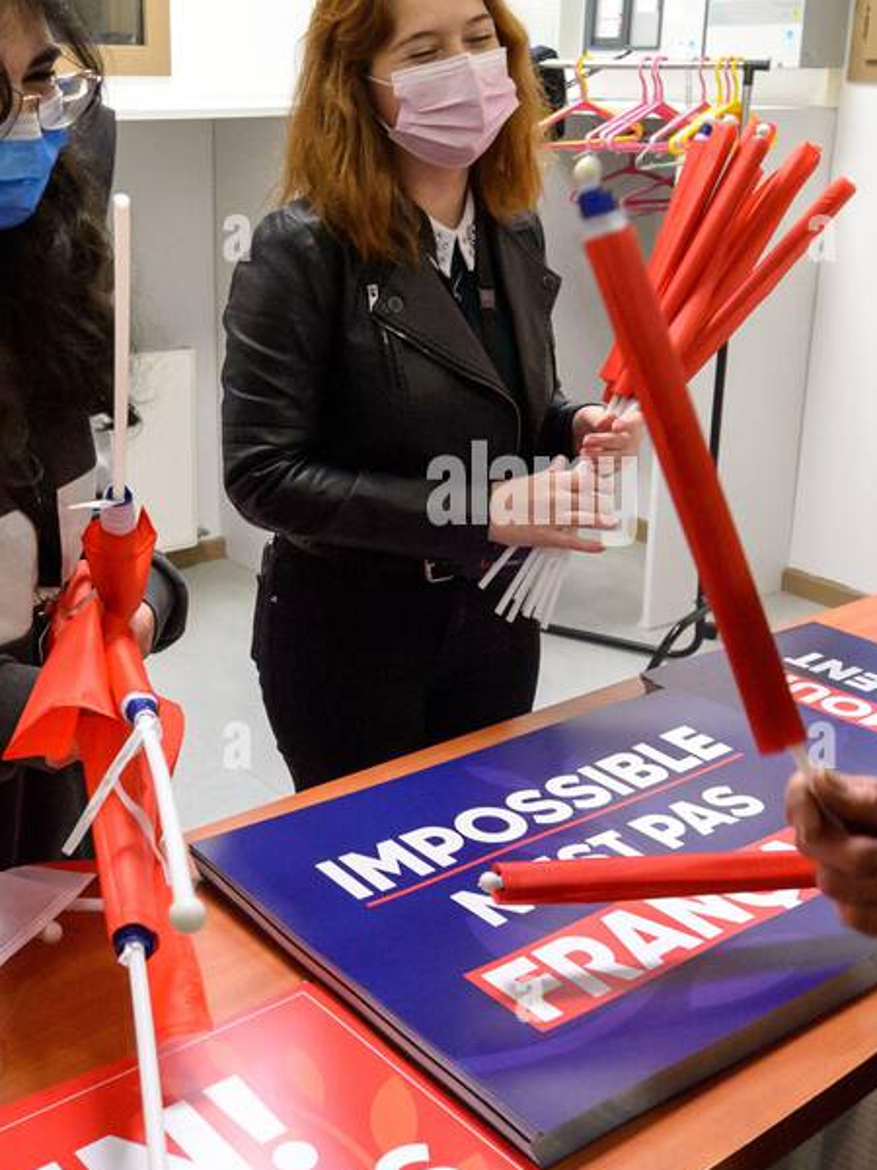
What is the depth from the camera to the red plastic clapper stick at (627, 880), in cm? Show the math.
Edge pixels: (479, 888), (814, 867)
Physical span across the line of sight ≈ 30.2 cm
Span in the image = sqrt((814 - 479)^2 + (888 - 867)^2) = 336 px
Focal length ≈ 1400 px
Depth = focal length * physical span / span in the image = 1400 * 30.2 / 336 = 125.8 cm
